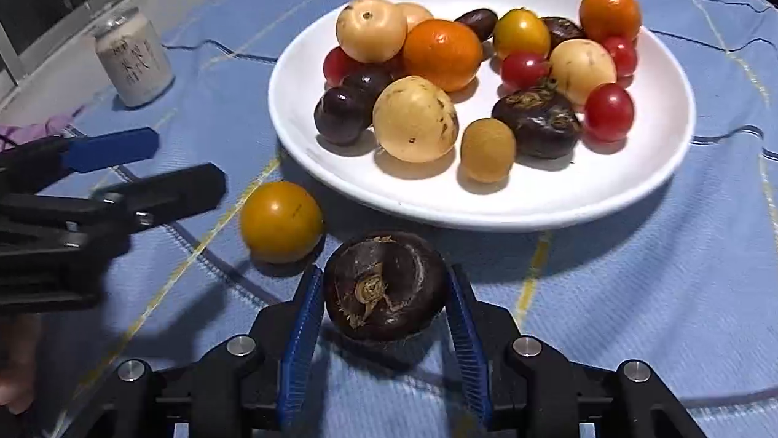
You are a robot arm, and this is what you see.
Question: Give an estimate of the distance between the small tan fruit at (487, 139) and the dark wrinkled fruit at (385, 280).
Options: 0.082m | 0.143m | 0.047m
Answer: 0.082m

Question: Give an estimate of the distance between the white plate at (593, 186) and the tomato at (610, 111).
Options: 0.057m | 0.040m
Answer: 0.040m

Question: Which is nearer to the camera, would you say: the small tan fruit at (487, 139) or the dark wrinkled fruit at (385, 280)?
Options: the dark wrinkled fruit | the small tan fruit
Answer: the dark wrinkled fruit

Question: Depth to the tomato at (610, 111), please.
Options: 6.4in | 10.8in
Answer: 6.4in

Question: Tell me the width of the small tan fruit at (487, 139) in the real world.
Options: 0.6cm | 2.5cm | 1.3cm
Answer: 2.5cm

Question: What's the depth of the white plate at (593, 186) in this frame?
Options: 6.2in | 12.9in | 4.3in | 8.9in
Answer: 6.2in

